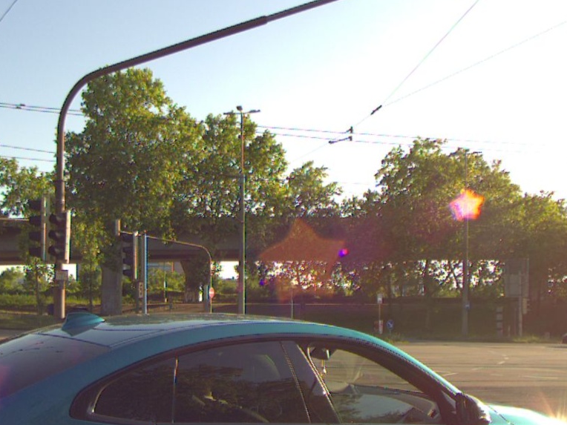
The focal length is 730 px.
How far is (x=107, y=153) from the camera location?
46.3 metres

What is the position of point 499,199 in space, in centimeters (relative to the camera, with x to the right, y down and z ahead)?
(1997, -98, 7338)

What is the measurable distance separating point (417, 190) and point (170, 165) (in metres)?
31.9

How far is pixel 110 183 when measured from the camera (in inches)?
1888

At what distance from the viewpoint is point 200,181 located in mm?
57135

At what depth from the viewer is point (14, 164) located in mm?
51986

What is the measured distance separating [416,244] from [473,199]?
6.65 metres

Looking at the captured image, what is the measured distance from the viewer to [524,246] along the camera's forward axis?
73.1 m

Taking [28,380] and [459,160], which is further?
[459,160]

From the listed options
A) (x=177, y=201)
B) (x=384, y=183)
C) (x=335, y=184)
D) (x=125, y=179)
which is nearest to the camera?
(x=125, y=179)

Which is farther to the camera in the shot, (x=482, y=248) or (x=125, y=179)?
(x=482, y=248)

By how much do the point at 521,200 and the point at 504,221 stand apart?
522 cm

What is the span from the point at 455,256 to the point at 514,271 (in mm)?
14429

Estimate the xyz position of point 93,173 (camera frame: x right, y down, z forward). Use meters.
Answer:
(-12.57, -2.55, 47.63)

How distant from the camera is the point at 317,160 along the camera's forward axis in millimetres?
79610

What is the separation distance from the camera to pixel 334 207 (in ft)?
259

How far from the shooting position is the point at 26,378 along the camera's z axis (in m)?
2.37

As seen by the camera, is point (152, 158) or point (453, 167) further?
point (453, 167)

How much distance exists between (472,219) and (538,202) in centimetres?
742

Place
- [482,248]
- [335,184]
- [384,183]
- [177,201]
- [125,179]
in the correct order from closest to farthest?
1. [125,179]
2. [177,201]
3. [482,248]
4. [384,183]
5. [335,184]

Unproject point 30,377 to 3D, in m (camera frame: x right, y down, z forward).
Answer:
(-0.87, 0.54, 2.39)

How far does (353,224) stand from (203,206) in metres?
27.3

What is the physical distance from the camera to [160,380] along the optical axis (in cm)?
285
